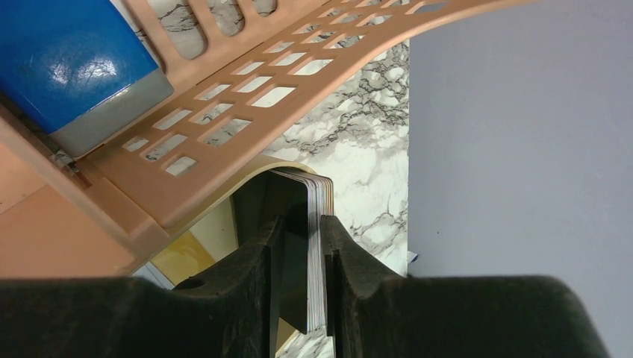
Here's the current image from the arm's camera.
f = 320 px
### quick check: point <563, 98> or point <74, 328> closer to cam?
point <74, 328>

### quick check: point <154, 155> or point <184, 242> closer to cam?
point <154, 155>

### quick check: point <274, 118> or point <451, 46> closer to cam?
point <274, 118>

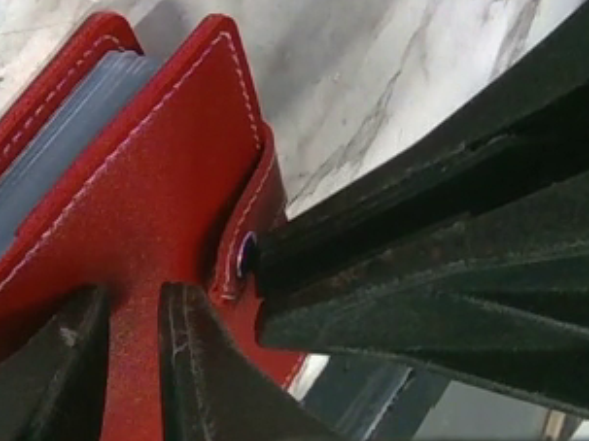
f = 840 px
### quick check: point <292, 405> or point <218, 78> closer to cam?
point <292, 405>

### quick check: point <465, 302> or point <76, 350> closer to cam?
point <76, 350>

